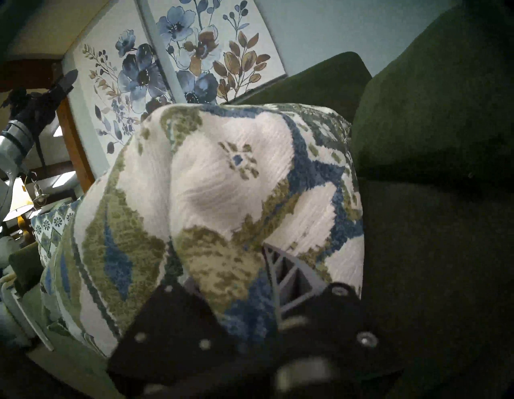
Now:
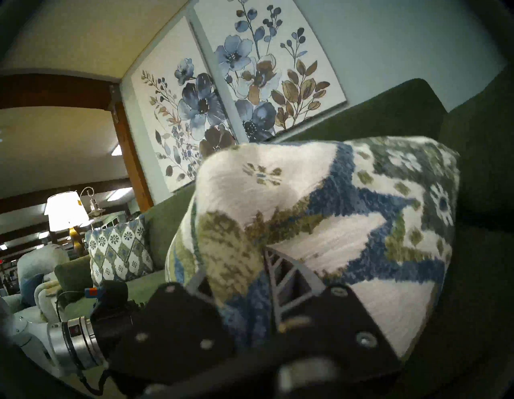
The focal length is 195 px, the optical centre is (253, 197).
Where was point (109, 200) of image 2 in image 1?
[54, 186]
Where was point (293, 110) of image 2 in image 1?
[234, 82]
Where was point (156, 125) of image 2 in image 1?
[96, 100]
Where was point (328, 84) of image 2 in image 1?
[269, 57]
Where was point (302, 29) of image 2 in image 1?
[245, 2]
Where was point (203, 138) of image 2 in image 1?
[144, 111]
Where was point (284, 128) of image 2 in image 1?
[226, 100]
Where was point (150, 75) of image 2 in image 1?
[91, 49]
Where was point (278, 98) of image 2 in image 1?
[220, 70]
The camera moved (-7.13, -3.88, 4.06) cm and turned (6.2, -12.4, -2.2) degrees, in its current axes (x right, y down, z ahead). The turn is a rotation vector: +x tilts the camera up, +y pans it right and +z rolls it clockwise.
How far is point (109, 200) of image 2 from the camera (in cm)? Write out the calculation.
In image 1: (54, 186)
Lens distortion: too large to triangulate
Depth: about 554.4 cm
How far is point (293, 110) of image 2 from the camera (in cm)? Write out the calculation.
In image 1: (234, 82)
Lens distortion: too large to triangulate
Depth: about 108.7 cm
